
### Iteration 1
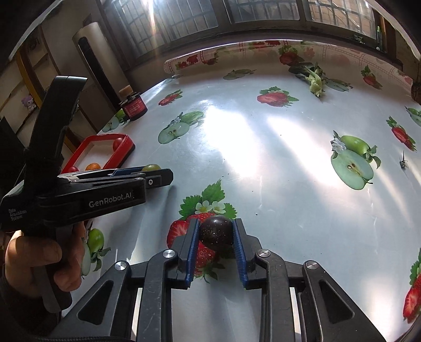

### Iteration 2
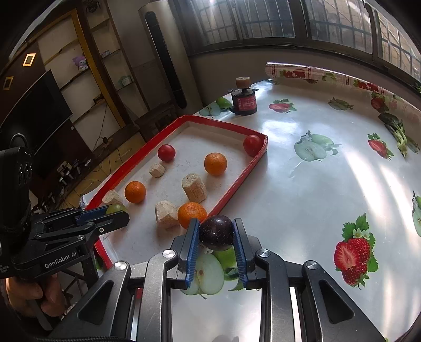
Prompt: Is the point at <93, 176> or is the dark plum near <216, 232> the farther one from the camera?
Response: The point at <93, 176> is further away.

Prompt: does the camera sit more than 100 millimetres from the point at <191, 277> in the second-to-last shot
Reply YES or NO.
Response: NO

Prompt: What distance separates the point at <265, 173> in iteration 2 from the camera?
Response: Approximately 237 millimetres.

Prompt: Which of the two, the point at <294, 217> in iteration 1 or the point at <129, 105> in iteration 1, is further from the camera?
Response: I'd go with the point at <129, 105> in iteration 1.

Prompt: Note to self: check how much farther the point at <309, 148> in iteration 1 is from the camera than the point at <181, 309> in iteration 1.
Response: About 62 millimetres.

